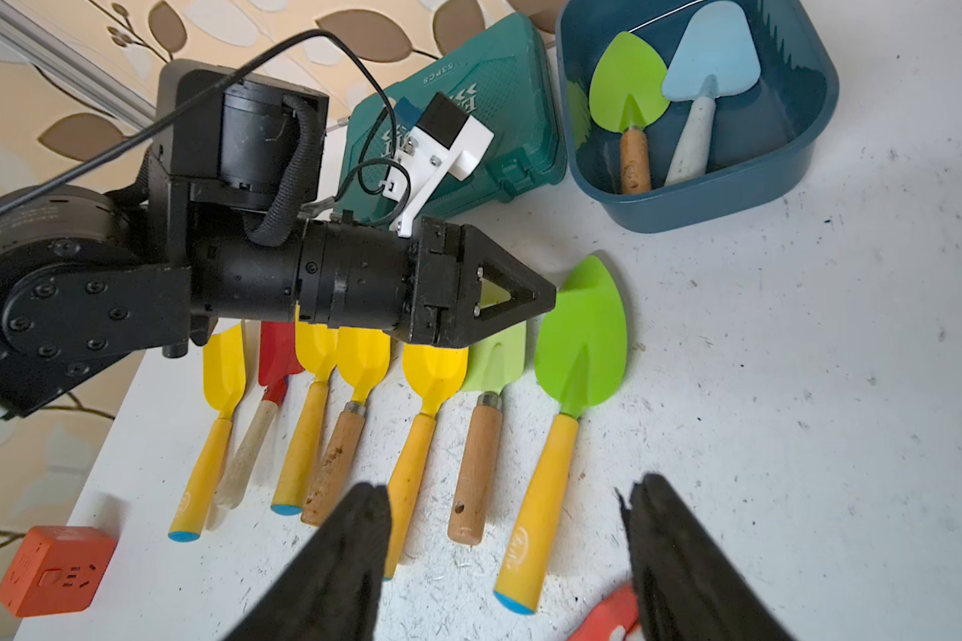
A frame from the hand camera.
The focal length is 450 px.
From the camera's view, to sweep the wooden handle at (635, 163) away from the gripper, do you sweep to the right?
(a) no
(b) yes
(b)
Which way should the camera pan to bring the wooden handle at (635, 163) to the centre of the view, left or right?
(a) right
(b) left
(a)
